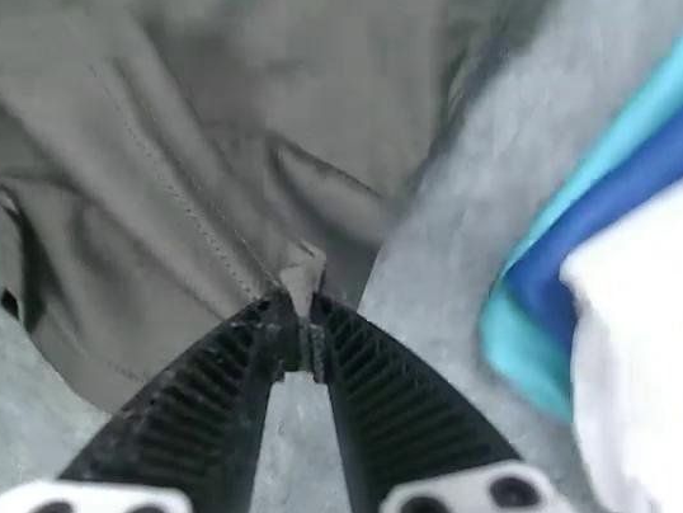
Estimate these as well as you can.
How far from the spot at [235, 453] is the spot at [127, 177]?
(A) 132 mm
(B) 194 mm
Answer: (A)
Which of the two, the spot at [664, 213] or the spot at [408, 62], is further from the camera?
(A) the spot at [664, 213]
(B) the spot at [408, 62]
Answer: (B)
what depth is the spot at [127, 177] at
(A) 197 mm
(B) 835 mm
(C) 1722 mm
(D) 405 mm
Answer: (A)
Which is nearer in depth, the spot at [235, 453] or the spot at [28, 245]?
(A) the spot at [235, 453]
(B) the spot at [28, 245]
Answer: (A)
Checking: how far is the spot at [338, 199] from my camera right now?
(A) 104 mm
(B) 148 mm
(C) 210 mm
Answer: (C)
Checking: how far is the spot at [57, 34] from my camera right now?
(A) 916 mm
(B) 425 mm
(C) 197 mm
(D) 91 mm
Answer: (C)
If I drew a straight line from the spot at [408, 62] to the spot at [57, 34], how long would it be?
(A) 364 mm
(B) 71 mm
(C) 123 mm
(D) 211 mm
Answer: (C)
